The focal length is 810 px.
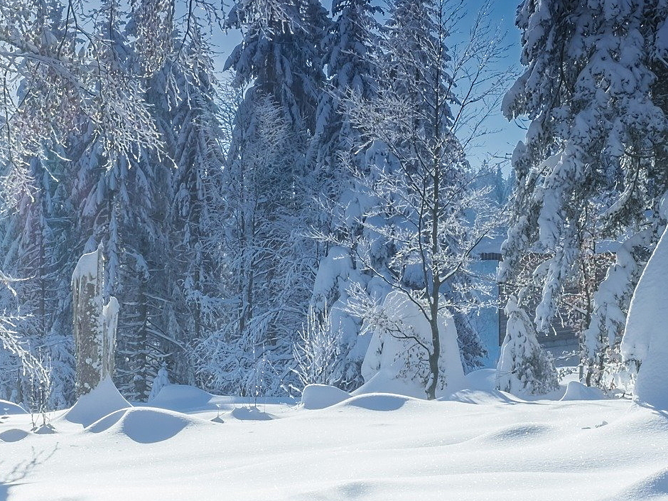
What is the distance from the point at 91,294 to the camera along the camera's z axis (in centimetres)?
1388

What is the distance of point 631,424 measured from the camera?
22.4 ft

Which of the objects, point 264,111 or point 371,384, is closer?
point 371,384

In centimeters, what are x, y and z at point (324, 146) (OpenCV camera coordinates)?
(-28, -327, 2538)

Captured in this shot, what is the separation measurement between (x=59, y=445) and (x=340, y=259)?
1342 centimetres

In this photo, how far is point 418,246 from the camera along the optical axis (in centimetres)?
1578

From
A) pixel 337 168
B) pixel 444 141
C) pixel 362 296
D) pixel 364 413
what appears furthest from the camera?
pixel 337 168

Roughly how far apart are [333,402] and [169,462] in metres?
5.02

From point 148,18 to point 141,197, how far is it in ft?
55.3

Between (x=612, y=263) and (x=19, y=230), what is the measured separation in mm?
21536

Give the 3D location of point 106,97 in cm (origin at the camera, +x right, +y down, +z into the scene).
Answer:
(-276, -188, 1004)

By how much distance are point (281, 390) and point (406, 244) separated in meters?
9.70

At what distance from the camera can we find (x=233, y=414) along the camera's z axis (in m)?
11.8

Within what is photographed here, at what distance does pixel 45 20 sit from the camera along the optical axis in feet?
34.5

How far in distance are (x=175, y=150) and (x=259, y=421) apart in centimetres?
1785

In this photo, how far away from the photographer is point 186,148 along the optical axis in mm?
27280

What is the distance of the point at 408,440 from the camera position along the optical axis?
7.85 m

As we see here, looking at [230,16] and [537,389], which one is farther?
[537,389]

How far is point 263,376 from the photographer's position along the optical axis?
945 inches

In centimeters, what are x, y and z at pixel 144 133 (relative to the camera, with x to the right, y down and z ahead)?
(-238, -149, 1041)

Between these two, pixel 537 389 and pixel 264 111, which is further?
pixel 264 111

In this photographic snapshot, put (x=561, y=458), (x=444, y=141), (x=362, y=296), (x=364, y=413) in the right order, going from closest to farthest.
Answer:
(x=561, y=458)
(x=364, y=413)
(x=444, y=141)
(x=362, y=296)

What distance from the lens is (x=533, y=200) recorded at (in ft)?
41.9
